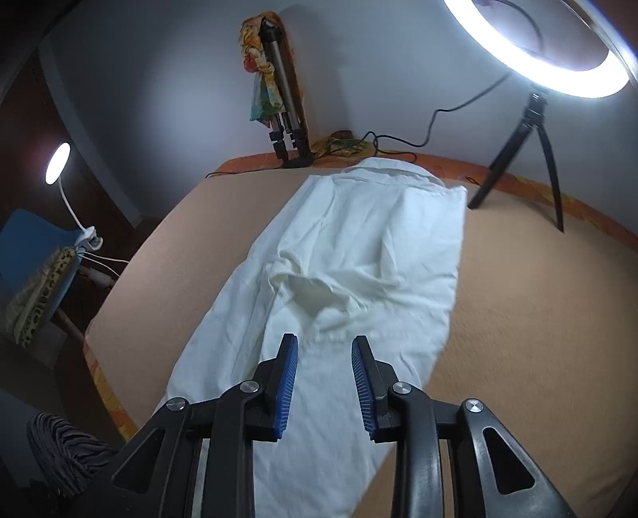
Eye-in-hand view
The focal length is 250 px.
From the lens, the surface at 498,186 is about 31.5 cm away.
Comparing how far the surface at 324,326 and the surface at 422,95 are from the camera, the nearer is the surface at 324,326.
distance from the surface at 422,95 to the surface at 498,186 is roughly 20.1 cm
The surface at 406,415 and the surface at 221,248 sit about 36.2 cm from each other.
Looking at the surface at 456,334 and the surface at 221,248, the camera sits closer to the surface at 456,334.
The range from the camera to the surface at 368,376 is 8.2 cm.
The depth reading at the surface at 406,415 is 6.1 cm.
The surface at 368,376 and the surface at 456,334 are 17.1 cm apart.
